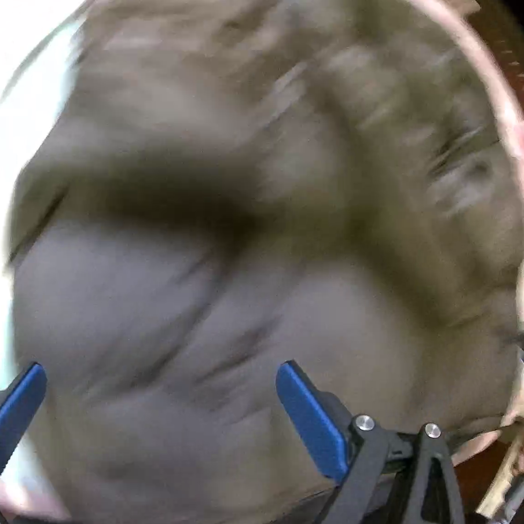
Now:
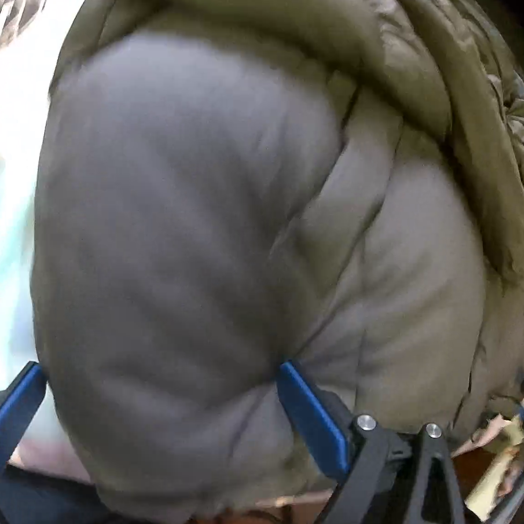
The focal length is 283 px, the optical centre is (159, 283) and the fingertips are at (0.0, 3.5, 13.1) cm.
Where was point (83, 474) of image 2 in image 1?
[67, 513]
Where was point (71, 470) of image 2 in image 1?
[60, 511]
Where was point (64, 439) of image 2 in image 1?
[50, 485]
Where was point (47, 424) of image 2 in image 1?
[37, 473]
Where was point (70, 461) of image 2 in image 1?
[57, 503]
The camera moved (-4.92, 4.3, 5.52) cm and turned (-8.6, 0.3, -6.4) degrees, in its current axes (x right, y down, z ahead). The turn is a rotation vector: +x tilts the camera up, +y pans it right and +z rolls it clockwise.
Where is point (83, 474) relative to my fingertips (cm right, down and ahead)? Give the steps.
Same point in image 1: (67, 513)
Lens distortion: too large to triangulate
Estimated depth: about 14.4 cm
Right of the camera: about -4.8 cm
Down from the camera: about 12.0 cm
From the fingertips = (right, down, depth) - fingertips = (-4.8, 12.0, 14.4) - (0.0, 3.5, 13.1) = (-4.8, 8.5, 1.3) cm
Would closing now pinch that exact spot? no
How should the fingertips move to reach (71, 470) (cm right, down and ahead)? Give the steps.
Same point in image 1: (60, 511)
Lens distortion: too large to triangulate
Estimated depth: about 14.4 cm
Right of the camera: about -5.6 cm
Down from the camera: about 11.8 cm
From the fingertips = (right, down, depth) - fingertips = (-5.6, 11.8, 14.4) - (0.0, 3.5, 13.1) = (-5.6, 8.3, 1.3) cm
Would closing now pinch that exact spot? no
